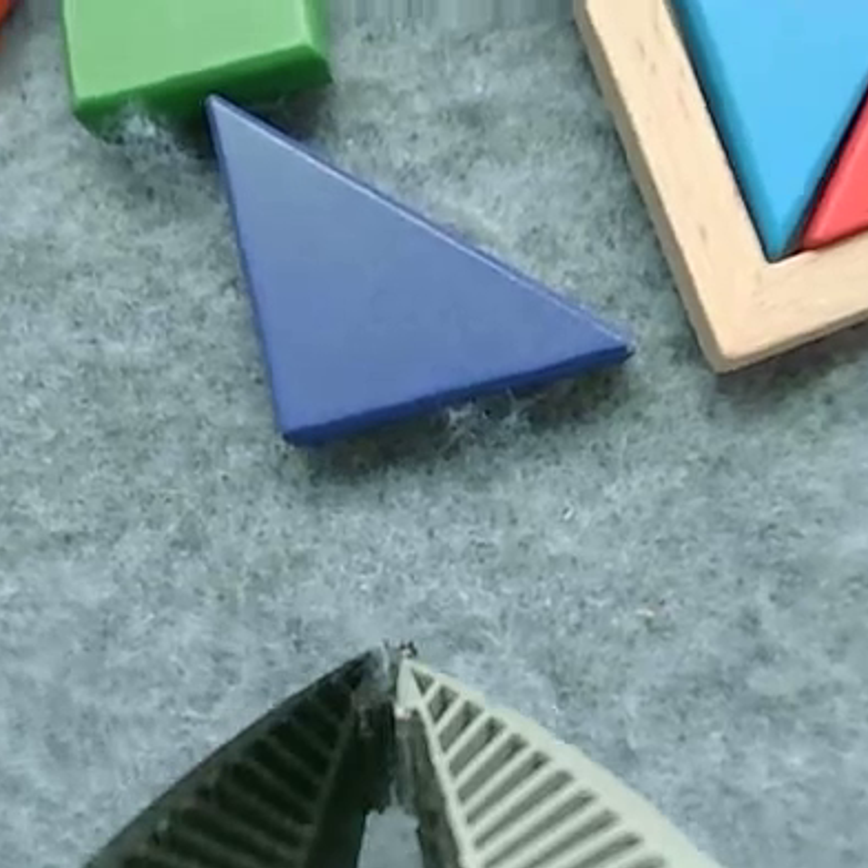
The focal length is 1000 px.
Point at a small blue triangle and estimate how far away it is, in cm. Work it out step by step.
Pixel: (388, 322)
Edge pixels: (293, 442), (423, 220)
Size in pixels = √((423 - 293)² + (442 - 220)²) = 257 px
Physical size ≈ 3.3 cm
Depth = focal length · physical size / size in pixels = 1000 · 3.3 / 257 = 12.8 cm
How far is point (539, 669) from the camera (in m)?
0.136
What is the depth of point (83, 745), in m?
0.141
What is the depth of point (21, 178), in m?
0.145
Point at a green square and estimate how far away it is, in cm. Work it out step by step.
Pixel: (151, 56)
Edge pixels: (67, 63), (328, 63)
Size in pixels = 328 - 67 = 261 px
Physical size ≈ 3.5 cm
Depth = focal length · physical size / size in pixels = 1000 · 3.5 / 261 = 13.4 cm
